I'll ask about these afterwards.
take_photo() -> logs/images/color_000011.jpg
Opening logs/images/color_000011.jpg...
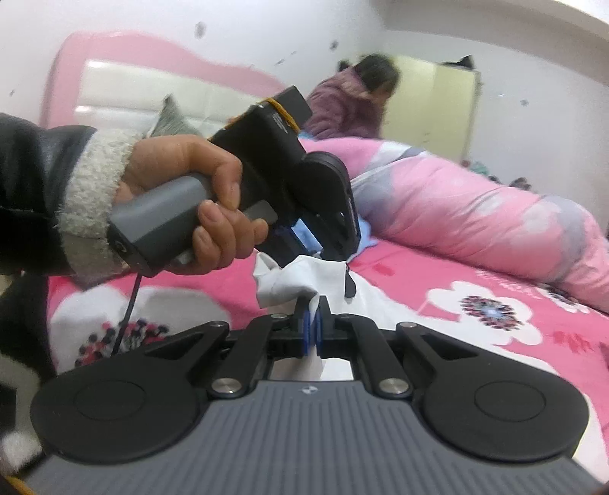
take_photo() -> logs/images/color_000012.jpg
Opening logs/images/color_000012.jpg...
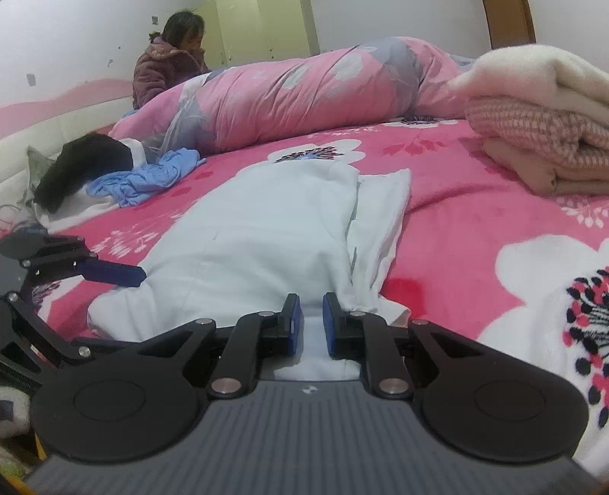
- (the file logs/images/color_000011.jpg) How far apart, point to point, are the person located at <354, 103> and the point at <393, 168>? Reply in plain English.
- I'd say 468 mm.
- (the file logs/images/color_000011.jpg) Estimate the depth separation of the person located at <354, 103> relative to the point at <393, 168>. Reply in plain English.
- I'd say 312 mm.
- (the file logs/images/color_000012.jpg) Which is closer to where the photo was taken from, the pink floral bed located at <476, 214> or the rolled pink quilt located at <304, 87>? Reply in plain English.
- Looks like the pink floral bed.
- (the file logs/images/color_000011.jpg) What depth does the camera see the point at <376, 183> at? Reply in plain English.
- It's roughly 694 mm from the lens.
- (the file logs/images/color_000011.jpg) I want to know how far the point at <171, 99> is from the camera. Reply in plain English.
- Roughly 1009 mm from the viewpoint.
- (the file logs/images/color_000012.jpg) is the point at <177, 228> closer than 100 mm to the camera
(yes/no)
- No
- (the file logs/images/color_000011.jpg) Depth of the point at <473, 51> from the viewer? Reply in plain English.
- The depth is 1962 mm.
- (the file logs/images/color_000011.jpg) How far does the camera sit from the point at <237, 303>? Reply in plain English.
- Estimated at 324 mm.
